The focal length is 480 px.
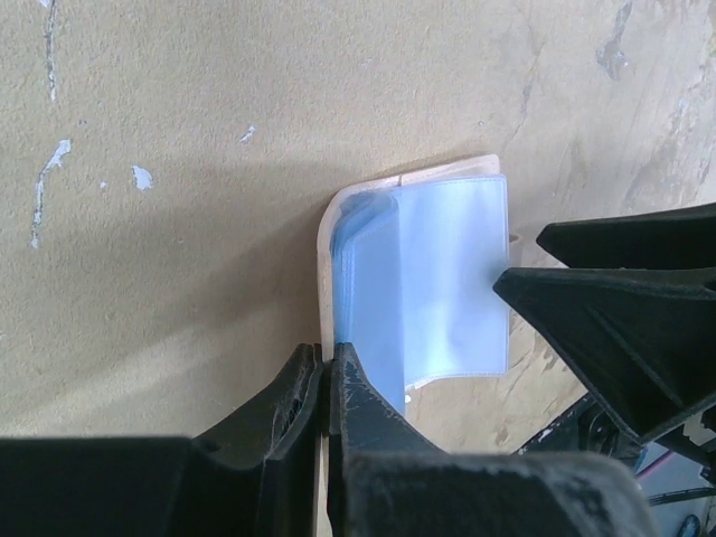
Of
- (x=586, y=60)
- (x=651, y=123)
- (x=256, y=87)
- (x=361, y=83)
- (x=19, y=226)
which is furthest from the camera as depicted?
(x=651, y=123)

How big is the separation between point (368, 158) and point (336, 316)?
0.231 ft

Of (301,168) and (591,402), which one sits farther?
(591,402)

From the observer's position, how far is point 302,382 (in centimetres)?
10.5

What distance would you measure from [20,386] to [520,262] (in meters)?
0.238

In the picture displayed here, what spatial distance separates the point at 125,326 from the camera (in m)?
0.149

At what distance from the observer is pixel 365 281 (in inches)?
6.92

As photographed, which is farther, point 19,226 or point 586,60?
point 586,60

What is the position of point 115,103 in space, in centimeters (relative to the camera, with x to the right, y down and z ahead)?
(-6.7, -4.6, 13.2)

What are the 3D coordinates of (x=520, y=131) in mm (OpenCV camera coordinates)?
(83, -69, 244)

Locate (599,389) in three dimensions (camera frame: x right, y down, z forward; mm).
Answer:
(93, 47, 184)

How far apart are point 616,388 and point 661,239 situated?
7.0 cm

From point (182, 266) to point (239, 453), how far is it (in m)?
0.101

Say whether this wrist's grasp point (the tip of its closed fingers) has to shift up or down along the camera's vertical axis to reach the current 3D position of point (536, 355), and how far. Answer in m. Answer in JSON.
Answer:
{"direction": "down", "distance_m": 0.030}

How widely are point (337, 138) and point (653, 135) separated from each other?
0.270 meters

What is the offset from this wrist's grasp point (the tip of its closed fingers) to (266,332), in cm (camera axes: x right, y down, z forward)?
(-2.6, -0.2, 3.4)

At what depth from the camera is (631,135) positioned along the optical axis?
0.317 metres

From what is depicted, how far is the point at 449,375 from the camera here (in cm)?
22.3

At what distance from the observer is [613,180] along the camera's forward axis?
1.040ft

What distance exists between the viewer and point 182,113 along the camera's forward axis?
144 mm

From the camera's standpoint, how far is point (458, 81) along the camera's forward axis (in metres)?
0.209

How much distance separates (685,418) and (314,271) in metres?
0.140

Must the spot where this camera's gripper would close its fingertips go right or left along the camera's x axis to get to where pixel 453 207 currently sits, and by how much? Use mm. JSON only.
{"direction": "right", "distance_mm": 48}

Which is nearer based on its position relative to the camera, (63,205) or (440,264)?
(63,205)

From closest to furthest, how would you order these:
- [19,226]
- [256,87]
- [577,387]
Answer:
[19,226], [256,87], [577,387]

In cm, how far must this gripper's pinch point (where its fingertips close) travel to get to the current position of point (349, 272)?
3.0

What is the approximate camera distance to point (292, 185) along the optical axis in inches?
6.79
